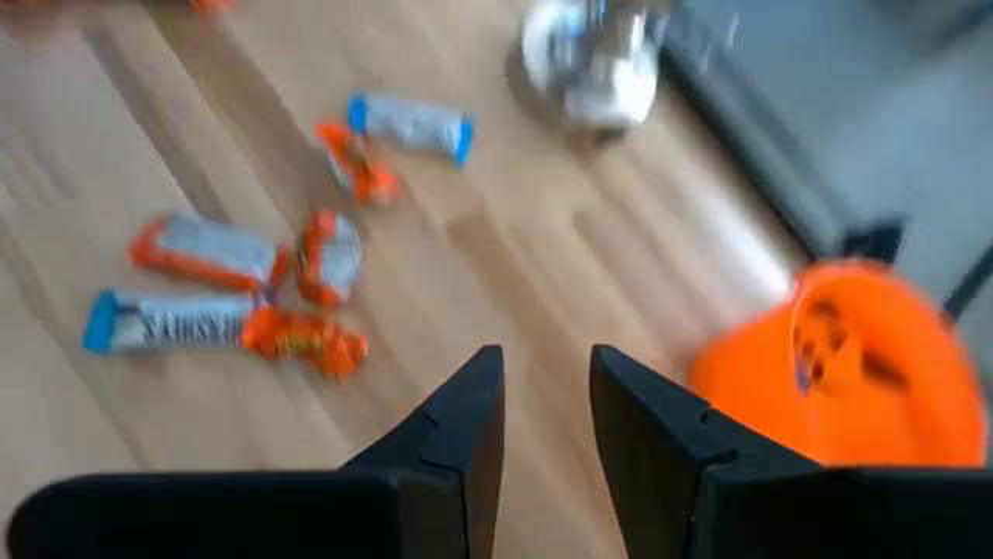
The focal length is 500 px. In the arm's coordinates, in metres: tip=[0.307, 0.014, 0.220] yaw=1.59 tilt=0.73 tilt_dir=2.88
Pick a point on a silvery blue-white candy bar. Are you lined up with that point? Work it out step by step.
Silvery blue-white candy bar: at (425, 124)
Where the gripper would land if lowered vertically: (435, 423)
Error right in the picture ≈ -0.020 m
Error up in the picture ≈ 0.214 m
Picture right, in the arm's axes = (cos(yaw), sin(yaw)) = (cos(1.59), sin(1.59)) = (-0.019, 1.000)
Picture up, in the arm's axes = (-sin(yaw), cos(yaw)) = (-1.000, -0.019)
Move = error right * picture right + error up * picture up = -0.020 * (-0.019, 1.000) + 0.214 * (-1.000, -0.019) = (-0.214, -0.024) m
Goal = tip + move = (0.307, 0.014) + (-0.214, -0.024) = (0.093, -0.010) m
Distance to move = sqrt((-0.214)^2 + (-0.024)^2) = 0.215 m
Lined up (within 0.02 m)? 0.215 >= 0.02, so no
